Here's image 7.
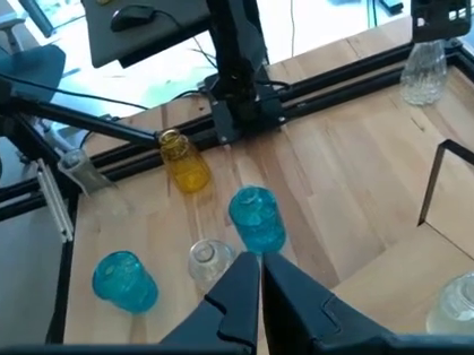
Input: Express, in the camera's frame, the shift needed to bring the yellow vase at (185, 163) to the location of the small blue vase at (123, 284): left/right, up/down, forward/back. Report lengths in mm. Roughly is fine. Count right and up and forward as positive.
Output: -66, -168, -118
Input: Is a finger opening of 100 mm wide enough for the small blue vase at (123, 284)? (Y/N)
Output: Y
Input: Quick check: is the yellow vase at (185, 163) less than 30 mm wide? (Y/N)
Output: N
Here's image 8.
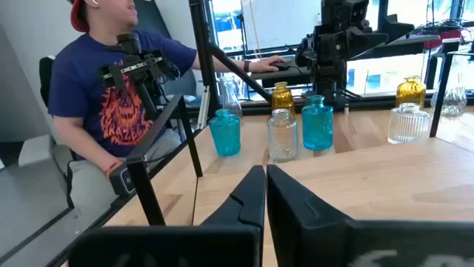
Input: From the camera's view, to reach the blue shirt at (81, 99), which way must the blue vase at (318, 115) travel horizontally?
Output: left
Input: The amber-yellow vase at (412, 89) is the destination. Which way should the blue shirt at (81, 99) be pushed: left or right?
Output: right
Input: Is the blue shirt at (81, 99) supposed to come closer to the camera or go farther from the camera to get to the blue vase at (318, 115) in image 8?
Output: closer
